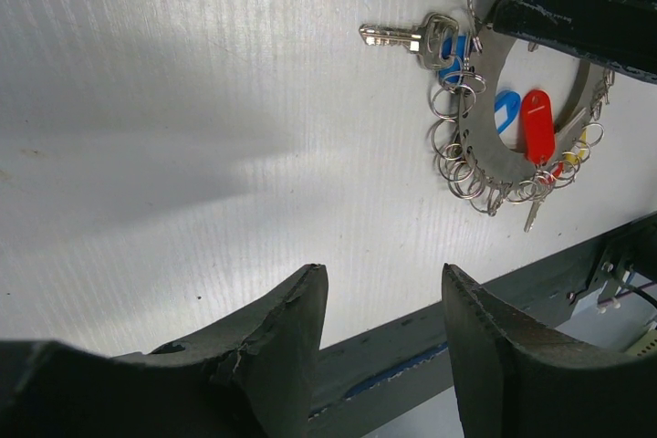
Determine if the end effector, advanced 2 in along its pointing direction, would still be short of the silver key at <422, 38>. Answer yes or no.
yes
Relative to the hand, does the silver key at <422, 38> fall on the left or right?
right
